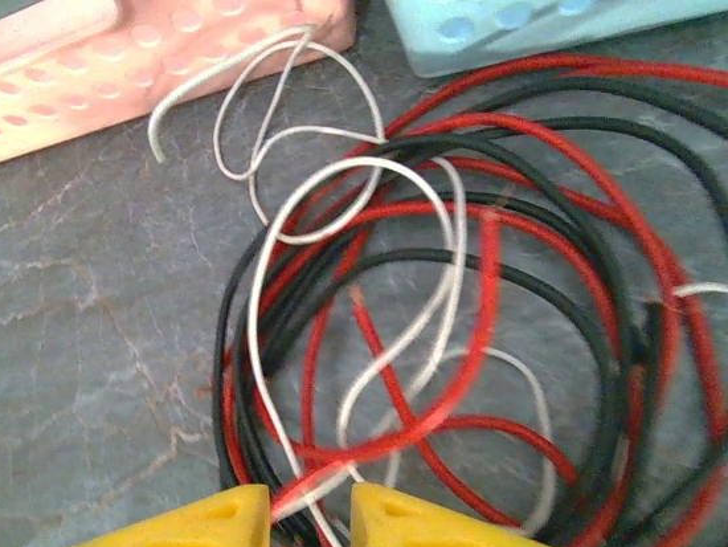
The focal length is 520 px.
What is the distance that the fingertips are from the pink basket @ (58,72)? Tell me briefly.

approx 160 mm

Which way and how far, horizontally and vertically, to line the fingers up with the light blue perforated basket @ (450,36)? Tell me briefly.

That's 38 mm to the right and 79 mm up.

How much approach distance remains between the fingertips and the light blue perforated basket @ (450,36)? Tell me briefly.

90 mm along the approach axis.

